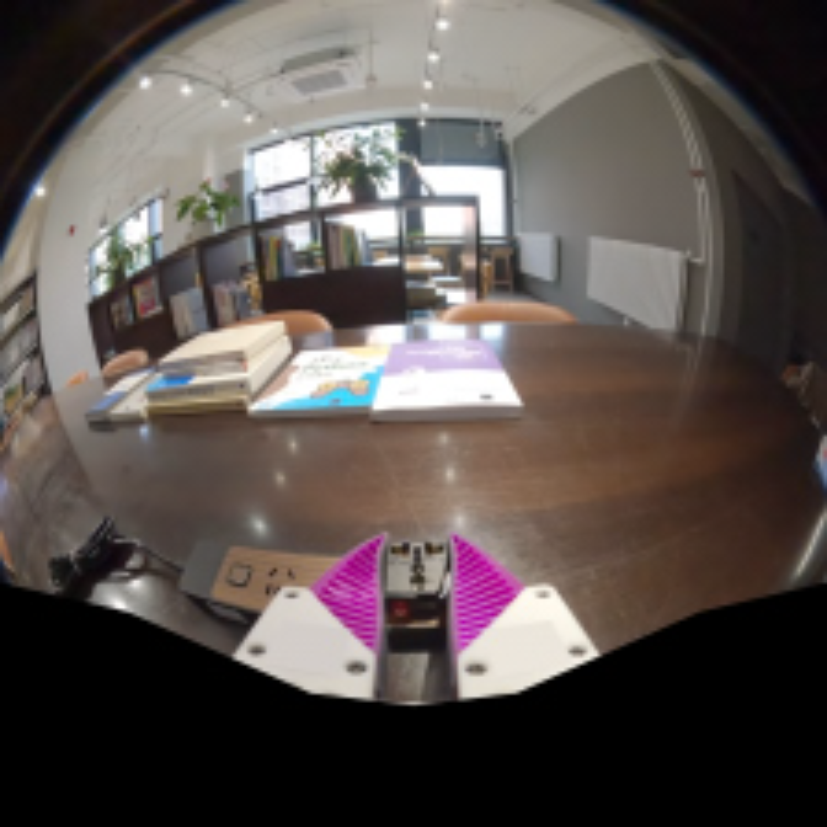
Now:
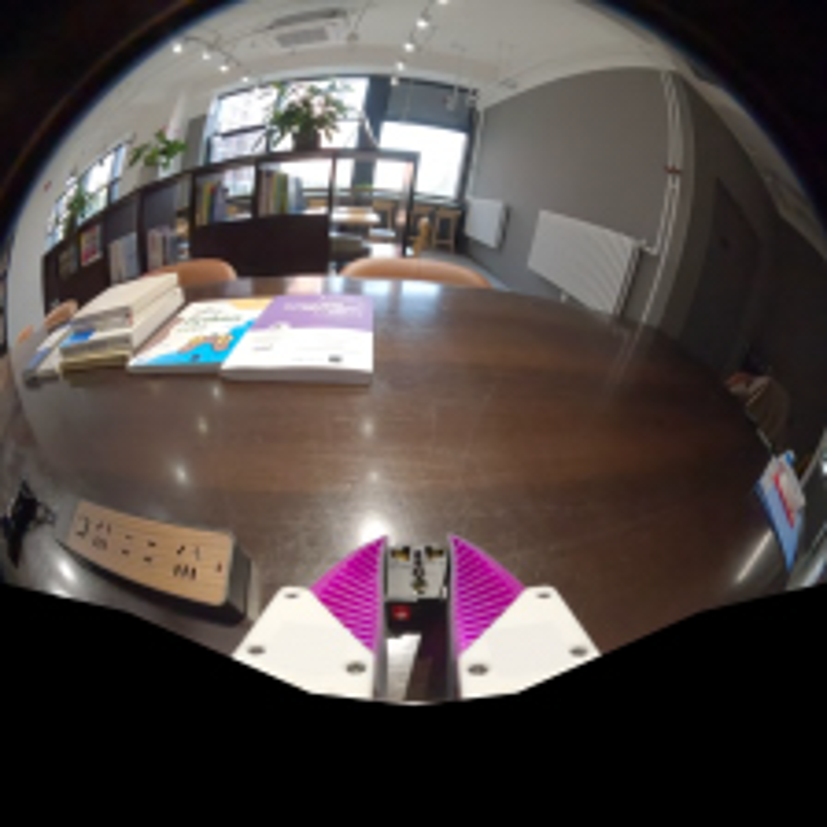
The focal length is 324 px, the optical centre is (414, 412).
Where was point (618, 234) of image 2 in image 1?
[665, 249]
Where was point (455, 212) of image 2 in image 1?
[508, 250]
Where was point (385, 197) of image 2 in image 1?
[440, 243]
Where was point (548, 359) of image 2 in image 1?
[649, 382]
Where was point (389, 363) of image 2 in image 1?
[528, 398]
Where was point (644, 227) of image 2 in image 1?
[686, 237]
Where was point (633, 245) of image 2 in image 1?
[680, 258]
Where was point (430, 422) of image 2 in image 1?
[582, 445]
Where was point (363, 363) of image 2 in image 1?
[512, 399]
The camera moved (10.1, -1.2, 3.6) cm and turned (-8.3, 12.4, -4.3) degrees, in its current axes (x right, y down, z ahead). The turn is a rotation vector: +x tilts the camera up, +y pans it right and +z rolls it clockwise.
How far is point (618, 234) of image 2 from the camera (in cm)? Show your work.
In image 1: (665, 249)
Lens distortion: too large to triangulate
Depth by eye ~ 177.6 cm
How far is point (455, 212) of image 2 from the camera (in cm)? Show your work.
In image 1: (508, 250)
Lens distortion: too large to triangulate
Depth by eye ~ 463.2 cm
